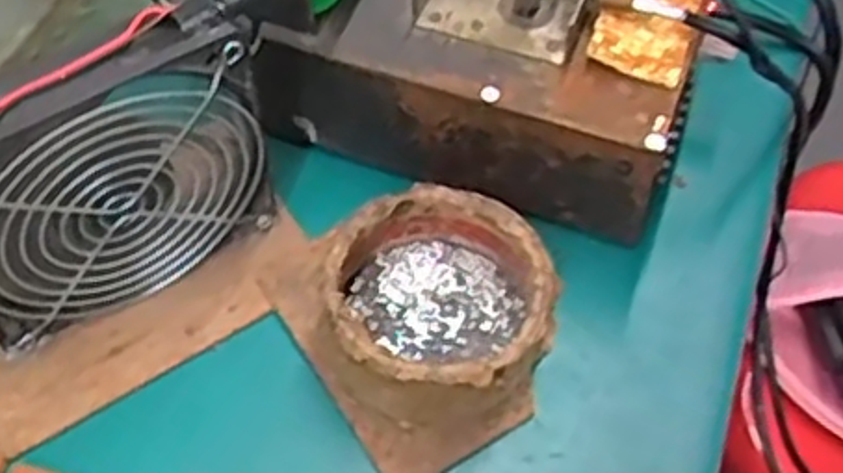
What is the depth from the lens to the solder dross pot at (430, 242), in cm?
41.2
